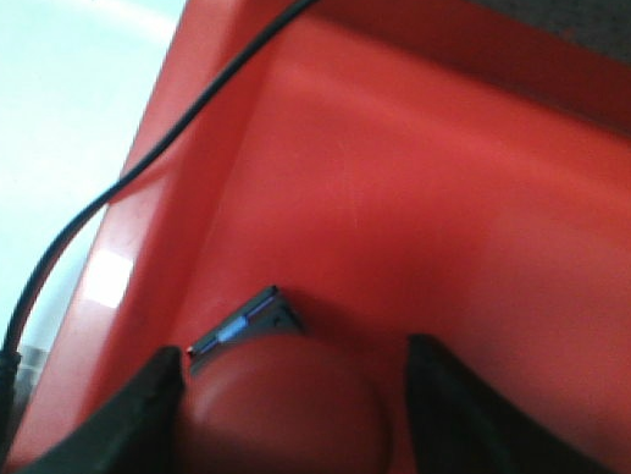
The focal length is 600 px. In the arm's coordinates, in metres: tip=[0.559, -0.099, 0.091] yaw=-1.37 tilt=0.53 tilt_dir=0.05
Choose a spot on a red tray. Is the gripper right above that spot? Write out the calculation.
Red tray: at (426, 165)
Where the gripper would land: (302, 388)
Gap right in the image ~ 0.046 m
Gap up in the image ~ 0.059 m
Image right, in the arm's axes = (cos(yaw), sin(yaw)) = (cos(-1.37), sin(-1.37)) = (0.199, -0.980)
Image up, in the arm's axes = (-sin(yaw), cos(yaw)) = (0.980, 0.199)
Move = gap right * image right + gap up * image up = 0.046 * (0.199, -0.980) + 0.059 * (0.980, 0.199) = (0.067, -0.033) m
New position = tip + move = (0.559, -0.099) + (0.067, -0.033) = (0.626, -0.132) m
Distance to move = sqrt(0.067**2 + (-0.033)**2) = 0.075 m
Lined up (within 0.02 m)? 0.075 >= 0.02, so no
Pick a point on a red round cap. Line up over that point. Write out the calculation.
Red round cap: at (283, 442)
Where the gripper would land: (302, 388)
Gap right in the image ~ -0.006 m
Gap up in the image ~ -0.007 m
Image right, in the arm's axes = (cos(yaw), sin(yaw)) = (cos(-1.37), sin(-1.37)) = (0.199, -0.980)
Image up, in the arm's axes = (-sin(yaw), cos(yaw)) = (0.980, 0.199)
Move = gap right * image right + gap up * image up = -0.006 * (0.199, -0.980) + (-0.007) * (0.980, 0.199) = (-0.008, 0.004) m
New position = tip + move = (0.559, -0.099) + (-0.008, 0.004) = (0.551, -0.095) m
Distance to move = sqrt((-0.008)**2 + 0.004**2) = 0.009 m
Lined up before the move (within 0.02 m)? 0.009 < 0.02, so yes
